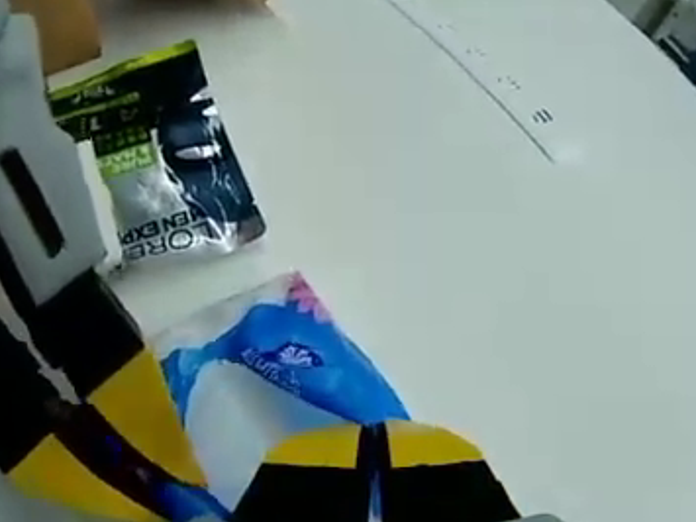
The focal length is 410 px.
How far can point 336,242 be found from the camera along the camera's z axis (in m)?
0.21

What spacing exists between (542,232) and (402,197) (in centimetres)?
9.6

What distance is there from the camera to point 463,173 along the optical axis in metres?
0.25

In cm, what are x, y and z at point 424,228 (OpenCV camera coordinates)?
(4.2, -1.8, 22.7)

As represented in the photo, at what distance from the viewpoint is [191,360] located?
0.13 meters

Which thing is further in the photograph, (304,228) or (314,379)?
(304,228)

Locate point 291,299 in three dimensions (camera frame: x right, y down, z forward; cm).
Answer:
(-2.0, 1.3, 14.4)

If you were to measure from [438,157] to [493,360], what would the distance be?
0.13 m

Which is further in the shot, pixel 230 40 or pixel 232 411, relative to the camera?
pixel 230 40

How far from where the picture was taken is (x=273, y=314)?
137mm

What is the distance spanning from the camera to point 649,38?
6.688 feet

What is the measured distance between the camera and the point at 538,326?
21.3cm

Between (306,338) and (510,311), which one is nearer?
(306,338)

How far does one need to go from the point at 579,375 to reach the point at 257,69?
0.934 feet

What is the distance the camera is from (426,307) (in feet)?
0.67

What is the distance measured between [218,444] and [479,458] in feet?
0.26

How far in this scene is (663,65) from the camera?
1.697 feet
